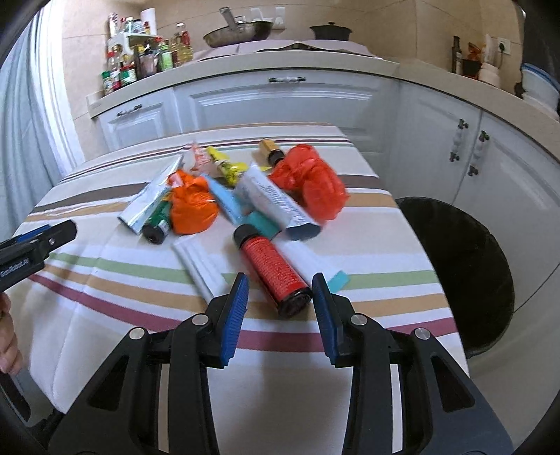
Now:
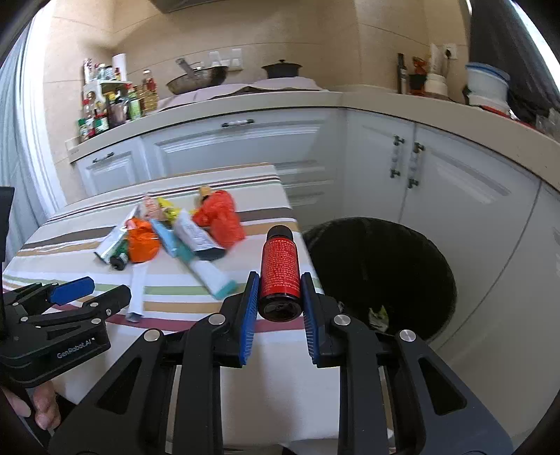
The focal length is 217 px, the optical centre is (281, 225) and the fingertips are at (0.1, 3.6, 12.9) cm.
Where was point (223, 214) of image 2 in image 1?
[326, 175]
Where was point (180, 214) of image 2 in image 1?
[249, 170]
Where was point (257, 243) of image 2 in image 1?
[355, 218]
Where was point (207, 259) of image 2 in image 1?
[299, 239]
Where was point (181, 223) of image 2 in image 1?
[254, 182]
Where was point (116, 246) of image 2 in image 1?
[150, 209]
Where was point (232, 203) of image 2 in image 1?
[324, 162]
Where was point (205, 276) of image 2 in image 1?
[300, 263]
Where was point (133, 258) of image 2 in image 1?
[177, 228]
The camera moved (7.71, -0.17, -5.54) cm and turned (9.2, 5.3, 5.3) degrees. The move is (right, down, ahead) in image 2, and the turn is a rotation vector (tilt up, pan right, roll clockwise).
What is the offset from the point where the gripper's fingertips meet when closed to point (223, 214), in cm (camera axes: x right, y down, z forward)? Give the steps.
Same point in image 1: (326, 175)
Lens distortion: small
Without the rotation = (326, 175) rotated by (-9.2, -5.3, -5.3) degrees = (302, 208)
Parallax in x = 302 − 223 = 79 px
Pixels from centre = 302 − 281 = 21 px
Depth = (focal length × move right − pixels from centre × move ahead) ÷ parallax = (217 × 7.71 − 21 × (-5.54)) ÷ 79 = (1673.07 − (-116.34)) ÷ 79 = 1789.41 ÷ 79 = 22.7 cm
Right of the camera = (x − centre x) × depth ÷ focal length = (223 − 281) × 22.7 ÷ 217 = -6.1 cm
Down from the camera = (y − centre y) × depth ÷ focal length = (214 − 225) × 22.7 ÷ 217 = -1.2 cm
Offset = (right, down, depth) − fingertips = (-6.1, -1.2, 22.7) − (0.1, 3.6, 12.9) = (-6.2, -4.8, 9.8) cm
If I closed now, would that point be between the fingertips? no
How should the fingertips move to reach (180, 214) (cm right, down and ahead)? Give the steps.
Same point in image 1: (249, 170)
Lens distortion: too large to triangulate
Depth by eye ≈ 25.4 cm
Right of the camera ≈ -12.8 cm
Down from the camera ≈ -1.4 cm
Offset = (right, down, depth) − fingertips = (-12.8, -1.4, 25.4) − (0.1, 3.6, 12.9) = (-12.9, -5.0, 12.5) cm
If I closed now, would that point be between the fingertips? no
